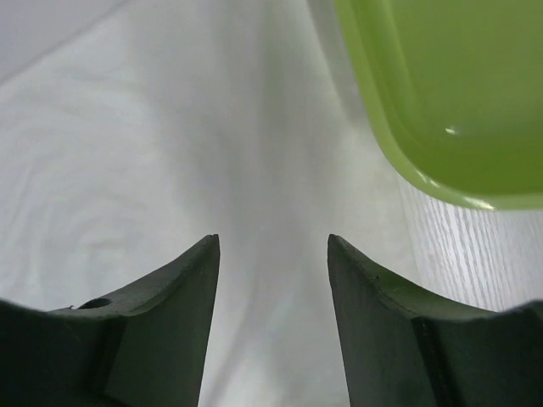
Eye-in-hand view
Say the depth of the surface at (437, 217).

24.7 centimeters.

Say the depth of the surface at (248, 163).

27.8 centimeters.

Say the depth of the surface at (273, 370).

30.8 centimeters.

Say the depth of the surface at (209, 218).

29.7 centimeters.

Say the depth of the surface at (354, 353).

9.8 centimeters.

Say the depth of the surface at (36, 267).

36.6 centimeters.

